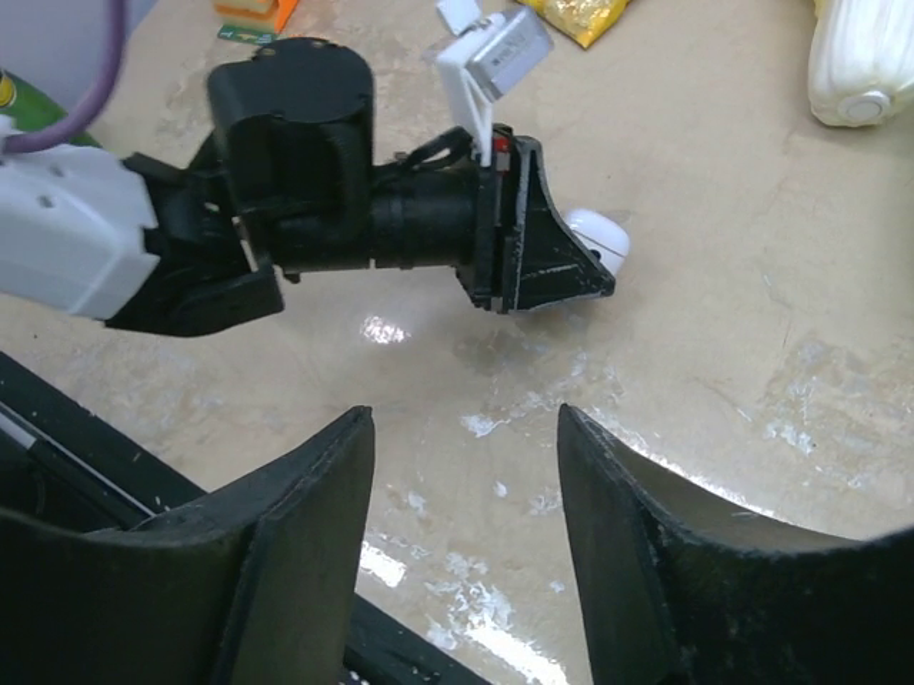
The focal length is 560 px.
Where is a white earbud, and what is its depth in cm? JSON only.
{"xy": [597, 231], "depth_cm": 36.0}
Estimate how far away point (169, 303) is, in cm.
26.9
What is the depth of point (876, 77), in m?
0.36
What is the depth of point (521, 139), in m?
0.30
